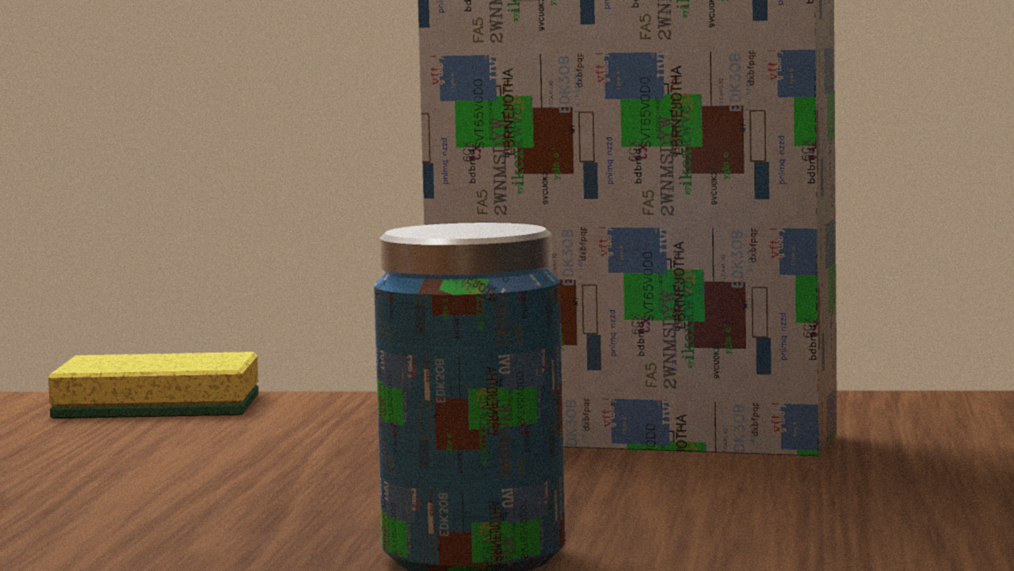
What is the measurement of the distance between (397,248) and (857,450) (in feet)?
1.062

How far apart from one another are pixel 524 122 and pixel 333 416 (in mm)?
211

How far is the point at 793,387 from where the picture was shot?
109.0cm

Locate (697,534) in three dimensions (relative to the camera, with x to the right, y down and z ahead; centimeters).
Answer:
(7.6, 10.0, 93.8)

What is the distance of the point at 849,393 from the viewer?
1262 millimetres

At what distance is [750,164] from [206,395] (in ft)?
1.089

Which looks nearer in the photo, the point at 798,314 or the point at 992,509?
the point at 992,509

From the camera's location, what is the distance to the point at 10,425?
1225mm

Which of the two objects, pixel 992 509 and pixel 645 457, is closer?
pixel 992 509

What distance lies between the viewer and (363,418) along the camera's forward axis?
48.10 inches

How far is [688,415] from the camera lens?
1.107 meters

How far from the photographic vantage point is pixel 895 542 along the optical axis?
36.11 inches

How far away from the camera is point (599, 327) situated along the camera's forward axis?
43.90 inches

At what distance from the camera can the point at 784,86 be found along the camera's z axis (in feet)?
3.525

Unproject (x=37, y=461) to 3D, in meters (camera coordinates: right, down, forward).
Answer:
(-0.225, 0.084, 1.123)

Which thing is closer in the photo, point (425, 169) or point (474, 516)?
point (474, 516)

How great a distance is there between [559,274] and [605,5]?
0.422ft
